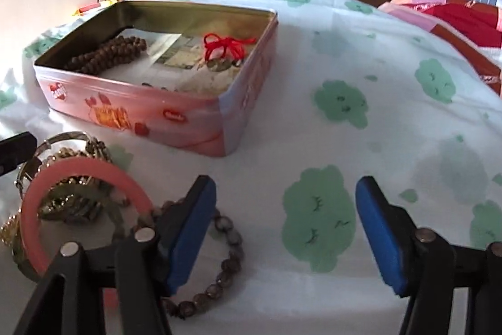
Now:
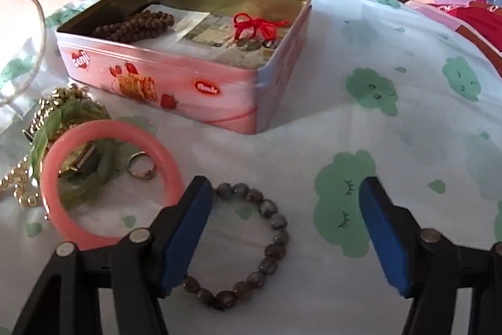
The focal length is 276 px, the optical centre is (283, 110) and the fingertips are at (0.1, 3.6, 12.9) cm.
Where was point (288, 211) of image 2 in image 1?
[255, 230]
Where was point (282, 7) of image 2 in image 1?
[250, 24]
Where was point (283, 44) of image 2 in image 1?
[247, 65]
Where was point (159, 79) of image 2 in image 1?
[131, 109]
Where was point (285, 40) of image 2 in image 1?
[249, 61]
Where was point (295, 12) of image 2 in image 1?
[261, 29]
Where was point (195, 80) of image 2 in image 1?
[163, 109]
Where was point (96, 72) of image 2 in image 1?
[73, 103]
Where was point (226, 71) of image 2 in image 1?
[190, 99]
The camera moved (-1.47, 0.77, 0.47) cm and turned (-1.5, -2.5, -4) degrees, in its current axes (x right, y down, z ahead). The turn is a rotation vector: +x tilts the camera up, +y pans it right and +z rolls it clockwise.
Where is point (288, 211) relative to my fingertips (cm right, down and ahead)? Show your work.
Match in image 1: (255, 230)
Lens distortion: small
Corrected for the turn = (255, 230) rotated by (1.5, 2.5, 4) degrees = (259, 219)
Disparity in x = 259 - 288 = -29 px
Pixels from centre = 259 - 283 = -24 px
Depth = (focal length * move right - pixels from centre * move ahead) / disparity = (276 * (-1.47) - (-24) * 0.47) / (-29) = (-405.72 - (-11.28)) / (-29) = -394.44 / (-29) = 13.6 cm
Right of the camera ~ 0.2 cm
Down from the camera ~ 5.3 cm
From the fingertips = (right, down, depth) - fingertips = (0.2, 5.3, 13.6) - (0.1, 3.6, 12.9) = (0.1, 1.7, 0.7) cm
Would closing now pinch that exact spot? maybe
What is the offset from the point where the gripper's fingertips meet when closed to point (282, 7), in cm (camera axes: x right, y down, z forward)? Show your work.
Match in image 1: (250, 24)
Lens distortion: too large to triangulate
Depth ~ 26.2 cm
Right of the camera ~ -0.1 cm
Down from the camera ~ -10.2 cm
From the fingertips = (right, down, depth) - fingertips = (-0.1, -10.2, 26.2) - (0.1, 3.6, 12.9) = (-0.2, -13.8, 13.3) cm
Would closing now pinch that exact spot? no
